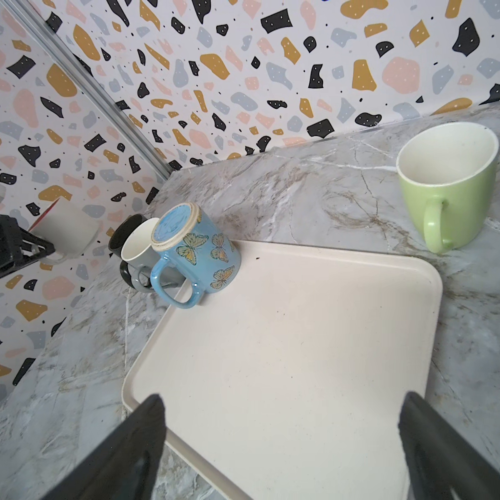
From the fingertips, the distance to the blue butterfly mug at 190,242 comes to 31.3 centimetres.
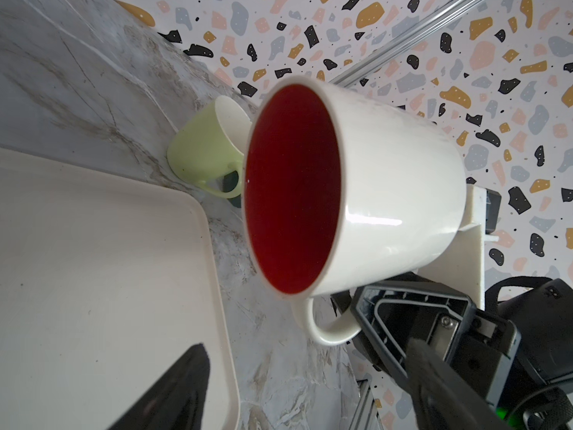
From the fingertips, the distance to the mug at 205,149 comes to 27.5 centimetres.
